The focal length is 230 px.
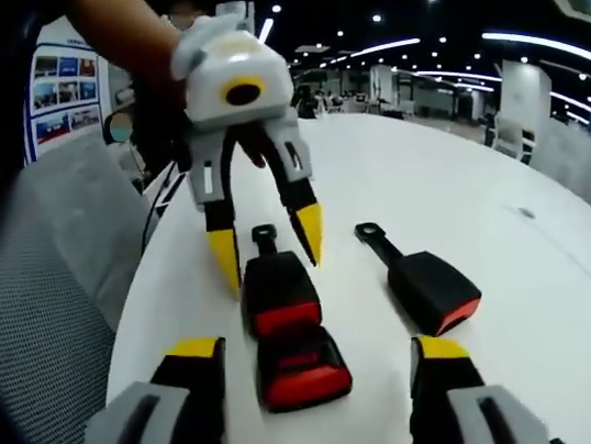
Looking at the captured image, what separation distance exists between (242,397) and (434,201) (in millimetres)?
347

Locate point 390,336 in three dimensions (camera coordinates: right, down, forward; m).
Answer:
(0.067, 0.080, 0.139)

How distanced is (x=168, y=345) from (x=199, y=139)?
160 mm

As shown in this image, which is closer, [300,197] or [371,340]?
[371,340]

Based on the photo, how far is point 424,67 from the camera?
409.8 centimetres

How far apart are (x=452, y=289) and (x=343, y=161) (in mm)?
406

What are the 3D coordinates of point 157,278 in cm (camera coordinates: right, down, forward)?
(-14.6, 5.6, 20.7)

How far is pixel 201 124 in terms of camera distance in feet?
0.469

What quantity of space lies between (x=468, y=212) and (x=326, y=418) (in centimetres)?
32.7

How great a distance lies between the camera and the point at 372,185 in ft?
1.203

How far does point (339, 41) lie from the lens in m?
4.408

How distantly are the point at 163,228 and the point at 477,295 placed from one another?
36.8 centimetres

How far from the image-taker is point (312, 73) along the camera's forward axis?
530.2 cm

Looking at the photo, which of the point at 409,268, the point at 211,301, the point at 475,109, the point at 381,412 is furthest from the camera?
the point at 475,109

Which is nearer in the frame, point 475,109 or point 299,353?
point 299,353

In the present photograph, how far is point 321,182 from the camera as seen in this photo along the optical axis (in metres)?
0.384

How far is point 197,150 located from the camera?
0.159m

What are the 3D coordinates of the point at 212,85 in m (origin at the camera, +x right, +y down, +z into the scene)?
(-0.049, -0.080, 0.112)

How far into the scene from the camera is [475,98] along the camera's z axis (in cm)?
364.5

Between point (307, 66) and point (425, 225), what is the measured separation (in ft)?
21.524

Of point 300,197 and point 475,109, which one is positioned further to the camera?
point 475,109

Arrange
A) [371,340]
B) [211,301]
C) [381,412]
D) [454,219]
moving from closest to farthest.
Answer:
[381,412] < [371,340] < [211,301] < [454,219]

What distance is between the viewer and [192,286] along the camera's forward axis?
198 millimetres
